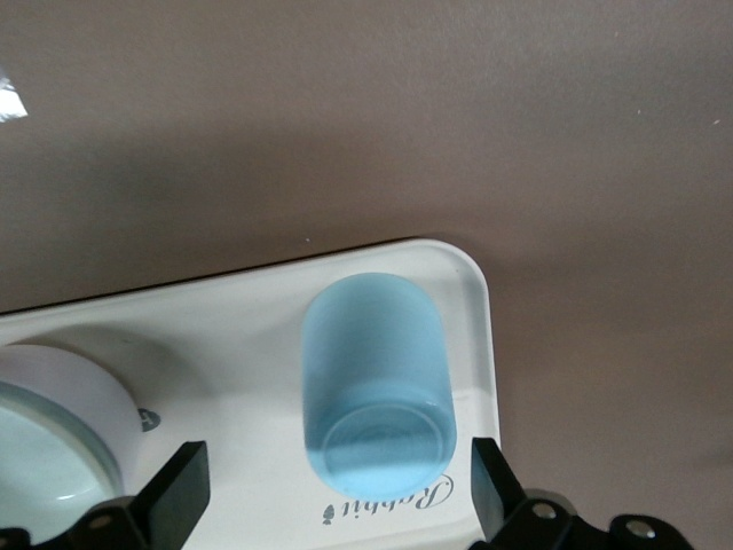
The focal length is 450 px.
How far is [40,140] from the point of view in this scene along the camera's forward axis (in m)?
0.20

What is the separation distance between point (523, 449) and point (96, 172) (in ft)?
0.92

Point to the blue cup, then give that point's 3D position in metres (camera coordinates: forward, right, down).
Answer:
(377, 372), at (0.161, 0.003, 0.034)

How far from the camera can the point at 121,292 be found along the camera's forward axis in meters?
0.22

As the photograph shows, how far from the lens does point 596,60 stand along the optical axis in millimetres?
197

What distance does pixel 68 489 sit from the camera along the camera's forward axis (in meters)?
0.19

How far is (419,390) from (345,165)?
0.11m

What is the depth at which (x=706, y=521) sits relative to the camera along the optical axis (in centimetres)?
30.7

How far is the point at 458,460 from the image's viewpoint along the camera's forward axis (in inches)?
10.74

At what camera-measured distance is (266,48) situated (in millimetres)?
188

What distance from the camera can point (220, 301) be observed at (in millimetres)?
226

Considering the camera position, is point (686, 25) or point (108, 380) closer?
point (686, 25)

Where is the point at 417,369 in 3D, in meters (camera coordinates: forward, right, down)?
(0.168, 0.018, 0.034)

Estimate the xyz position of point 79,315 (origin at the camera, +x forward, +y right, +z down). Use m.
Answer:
(0.222, -0.147, 0.018)

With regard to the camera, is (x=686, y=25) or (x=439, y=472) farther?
(x=686, y=25)

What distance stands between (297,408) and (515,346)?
12.8cm

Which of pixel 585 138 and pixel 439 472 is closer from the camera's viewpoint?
pixel 439 472

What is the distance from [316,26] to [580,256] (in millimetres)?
168
